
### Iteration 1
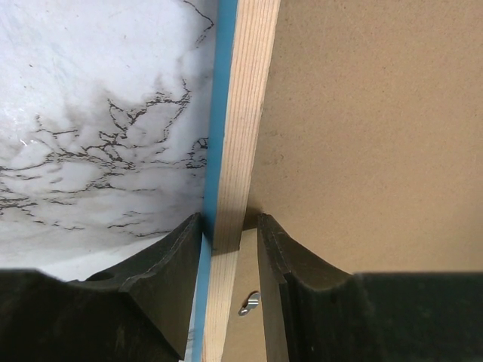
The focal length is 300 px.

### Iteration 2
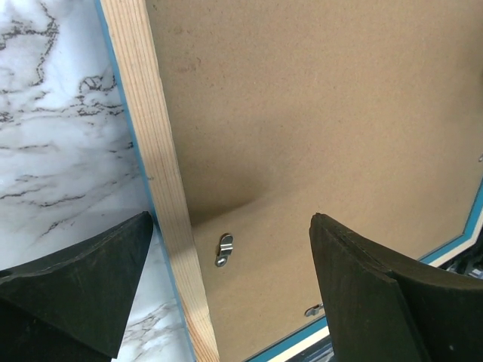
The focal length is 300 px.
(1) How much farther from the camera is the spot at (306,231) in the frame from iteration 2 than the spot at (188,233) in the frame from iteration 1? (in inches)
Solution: 3.7in.

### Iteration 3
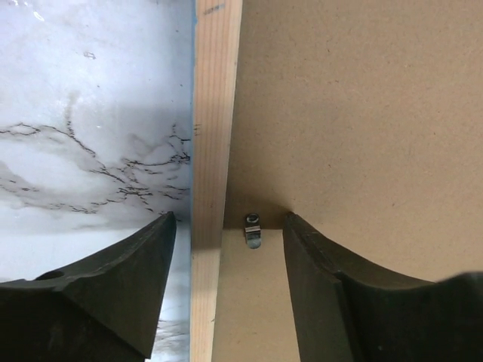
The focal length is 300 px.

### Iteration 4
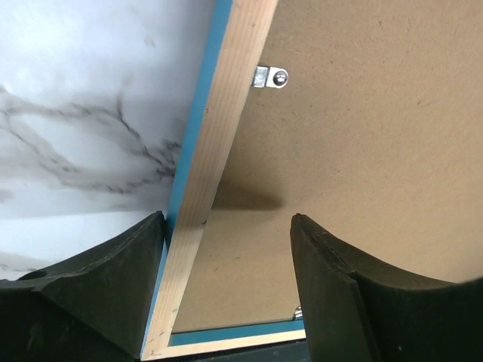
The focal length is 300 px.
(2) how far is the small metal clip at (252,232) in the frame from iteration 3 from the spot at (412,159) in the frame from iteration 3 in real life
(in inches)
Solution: 3.5in.
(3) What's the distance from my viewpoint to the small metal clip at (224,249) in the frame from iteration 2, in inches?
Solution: 7.0in.
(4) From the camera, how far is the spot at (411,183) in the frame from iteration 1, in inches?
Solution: 7.8in.
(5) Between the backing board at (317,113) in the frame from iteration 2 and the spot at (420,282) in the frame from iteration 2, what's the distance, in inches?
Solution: 4.8in.
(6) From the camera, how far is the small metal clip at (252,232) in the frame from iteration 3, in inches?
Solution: 6.1in.
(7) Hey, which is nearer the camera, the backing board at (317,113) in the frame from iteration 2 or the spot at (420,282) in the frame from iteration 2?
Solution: The spot at (420,282) in the frame from iteration 2.
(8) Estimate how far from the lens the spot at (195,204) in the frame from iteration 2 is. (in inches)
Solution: 6.1in.
